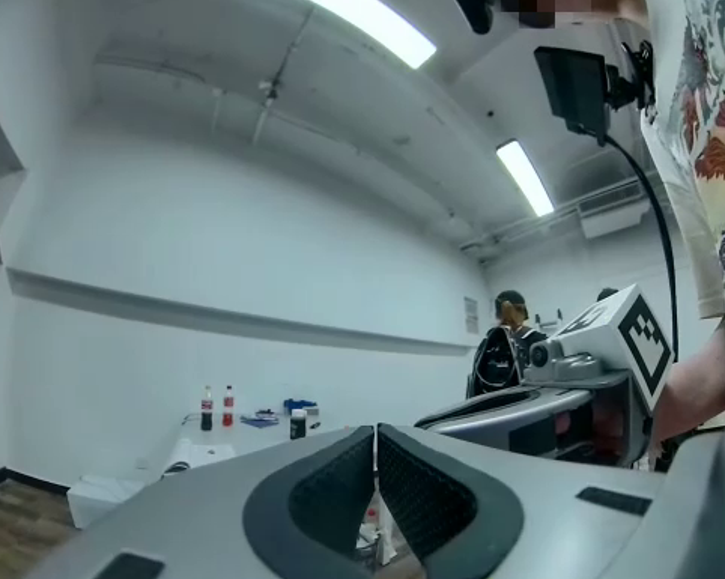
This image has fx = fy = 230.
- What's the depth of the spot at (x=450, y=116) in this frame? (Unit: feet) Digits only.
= 5.8
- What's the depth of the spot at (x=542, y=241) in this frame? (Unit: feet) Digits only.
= 9.9
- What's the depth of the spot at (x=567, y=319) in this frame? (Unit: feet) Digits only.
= 8.3
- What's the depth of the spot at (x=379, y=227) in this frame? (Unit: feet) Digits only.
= 8.2
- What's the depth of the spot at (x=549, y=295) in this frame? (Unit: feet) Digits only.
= 9.2
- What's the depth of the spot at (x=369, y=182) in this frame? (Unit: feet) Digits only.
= 8.0
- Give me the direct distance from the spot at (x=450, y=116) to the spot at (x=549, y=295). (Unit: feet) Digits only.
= 9.1
